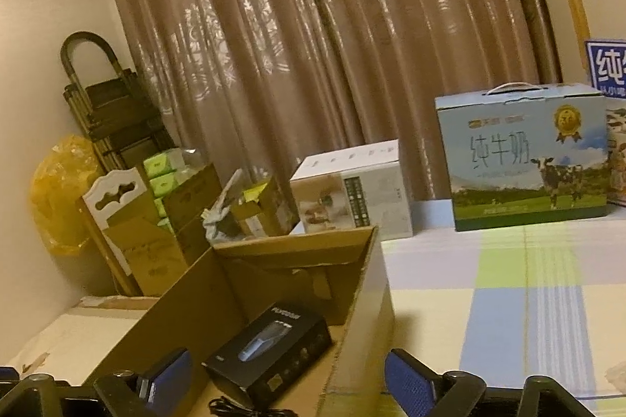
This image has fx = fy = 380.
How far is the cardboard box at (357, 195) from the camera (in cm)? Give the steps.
Physical span ≈ 17.7 cm
Opposite edges: (297, 206), (404, 187)
Apparent span = sqrt((404 - 297)^2 + (206 - 187)^2) = 109 px
Depth = focal length * physical span / apparent span = 380 * 17.7 / 109 = 61.7 cm
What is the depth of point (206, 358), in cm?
44.4
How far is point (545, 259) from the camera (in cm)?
43.9
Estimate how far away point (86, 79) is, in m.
1.56
